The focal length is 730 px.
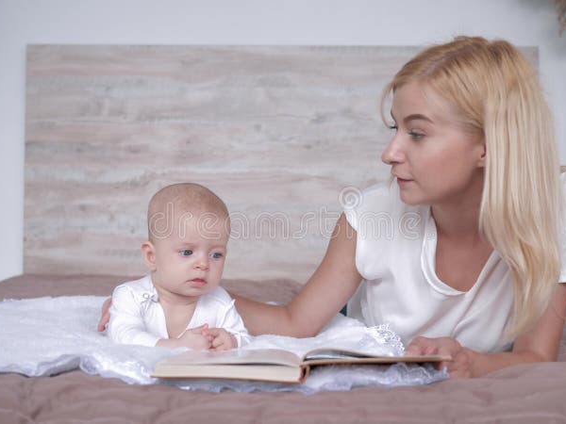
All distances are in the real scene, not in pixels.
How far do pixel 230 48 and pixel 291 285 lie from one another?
109cm

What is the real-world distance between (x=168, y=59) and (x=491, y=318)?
6.79 ft

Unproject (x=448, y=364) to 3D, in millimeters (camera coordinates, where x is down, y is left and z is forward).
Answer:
(238, -259, 1133)

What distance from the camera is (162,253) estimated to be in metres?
1.39

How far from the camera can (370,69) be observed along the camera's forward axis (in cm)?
308

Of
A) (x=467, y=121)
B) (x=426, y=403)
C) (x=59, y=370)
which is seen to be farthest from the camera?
(x=467, y=121)

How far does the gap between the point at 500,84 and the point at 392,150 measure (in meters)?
0.22

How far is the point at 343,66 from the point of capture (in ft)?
10.1

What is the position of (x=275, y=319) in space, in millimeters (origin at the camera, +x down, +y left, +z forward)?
(231, 15, 1554)

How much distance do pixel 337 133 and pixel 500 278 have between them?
1722 millimetres

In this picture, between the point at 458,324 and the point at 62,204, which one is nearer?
the point at 458,324

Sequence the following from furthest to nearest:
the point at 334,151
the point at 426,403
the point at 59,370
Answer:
the point at 334,151 > the point at 59,370 > the point at 426,403

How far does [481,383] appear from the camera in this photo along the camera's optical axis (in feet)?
3.30

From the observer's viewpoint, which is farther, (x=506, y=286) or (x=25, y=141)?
(x=25, y=141)

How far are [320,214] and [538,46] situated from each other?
3.87 feet

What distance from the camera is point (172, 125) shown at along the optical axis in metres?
3.08

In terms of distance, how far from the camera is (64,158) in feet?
10.2

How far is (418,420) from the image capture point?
0.88 meters

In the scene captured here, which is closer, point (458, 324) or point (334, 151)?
point (458, 324)

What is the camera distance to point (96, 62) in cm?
312

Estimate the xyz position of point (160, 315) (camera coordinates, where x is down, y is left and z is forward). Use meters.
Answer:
(0.20, 0.24, 1.41)

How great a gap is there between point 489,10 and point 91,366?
2.63m

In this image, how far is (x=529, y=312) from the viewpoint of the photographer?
4.13 ft
